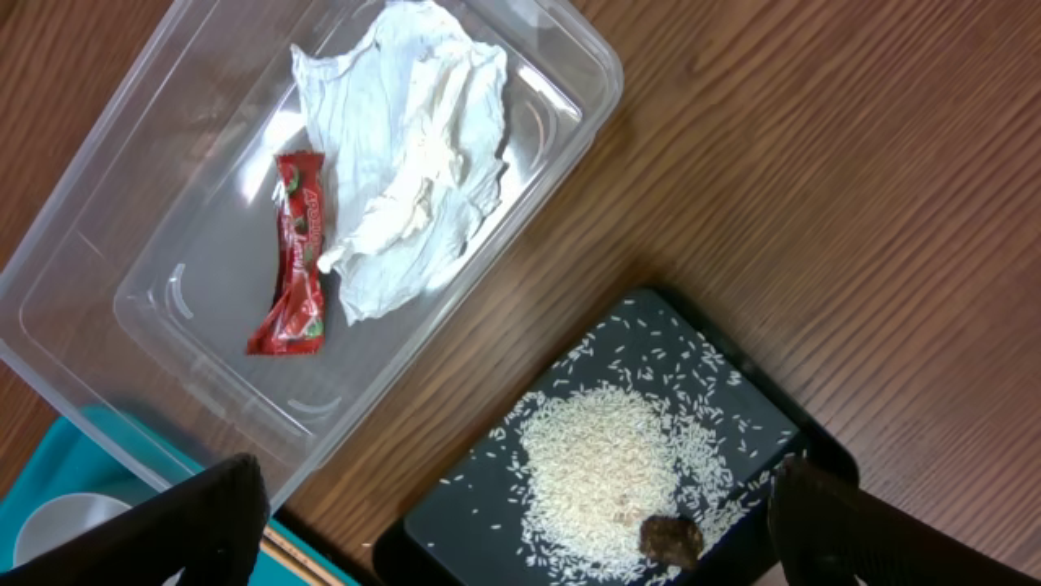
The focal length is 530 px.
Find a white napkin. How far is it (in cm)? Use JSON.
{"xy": [399, 98], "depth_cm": 32.5}
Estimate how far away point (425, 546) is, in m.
0.382
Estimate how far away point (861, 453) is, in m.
0.346
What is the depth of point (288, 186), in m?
0.309
